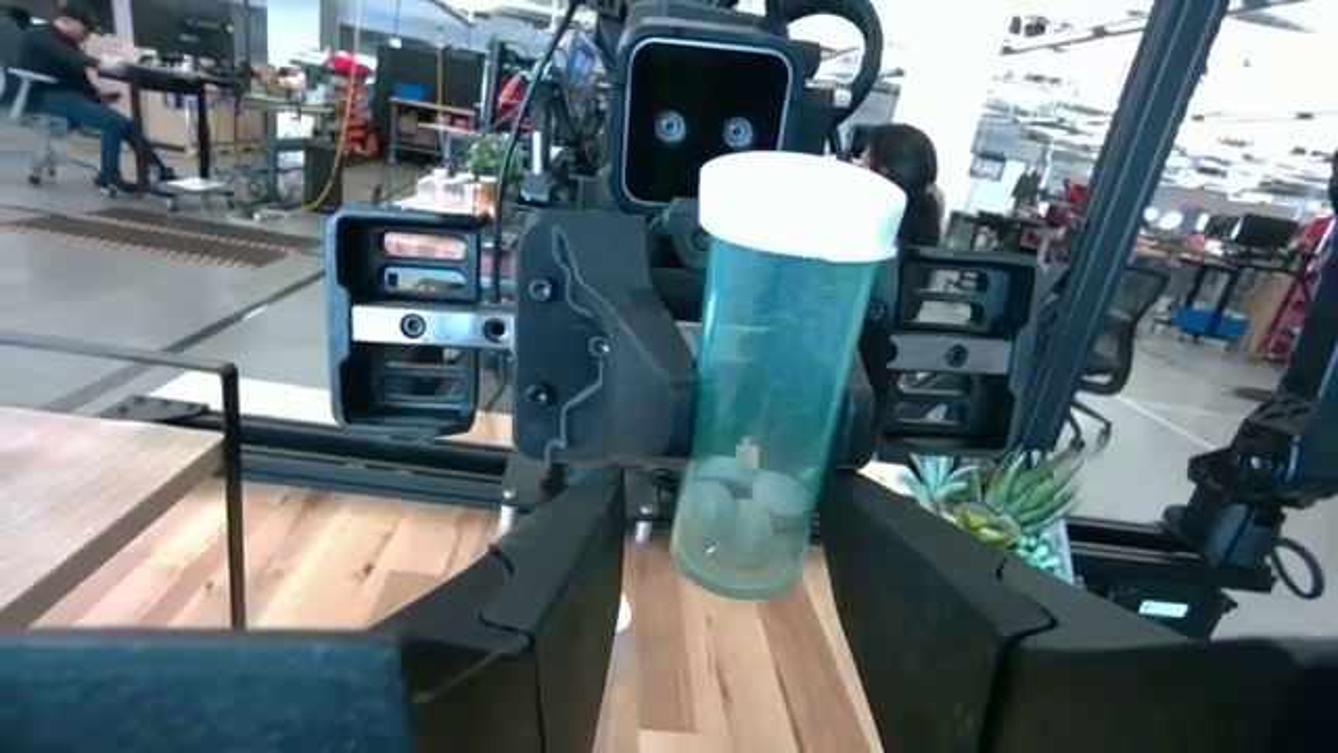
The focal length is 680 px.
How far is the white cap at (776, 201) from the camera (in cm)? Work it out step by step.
True span ~ 2.7 cm
Opposite edges: (698, 190), (899, 220)
Span in pixels = sqrt((899 - 698)**2 + (220 - 190)**2) = 203 px
Distance = focal length * true span / span in pixels = 680 * 2.7 / 203 = 9.0 cm
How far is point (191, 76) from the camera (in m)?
4.430
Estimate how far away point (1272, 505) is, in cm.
58.8
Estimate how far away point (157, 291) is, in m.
3.288
